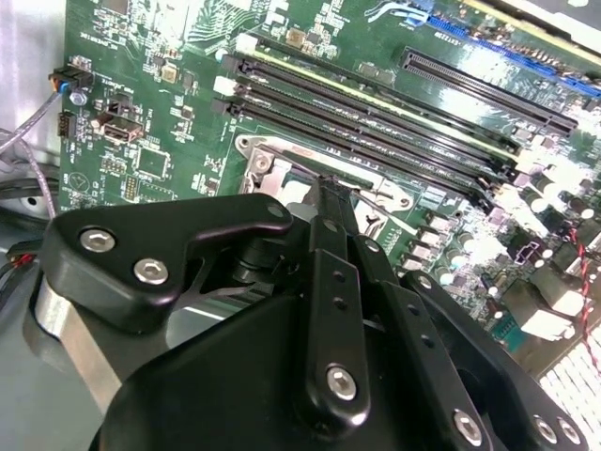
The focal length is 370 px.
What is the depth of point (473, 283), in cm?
23.5
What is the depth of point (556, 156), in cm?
19.2
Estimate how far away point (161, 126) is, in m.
0.20
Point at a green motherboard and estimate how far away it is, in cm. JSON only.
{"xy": [155, 55], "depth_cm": 17.8}
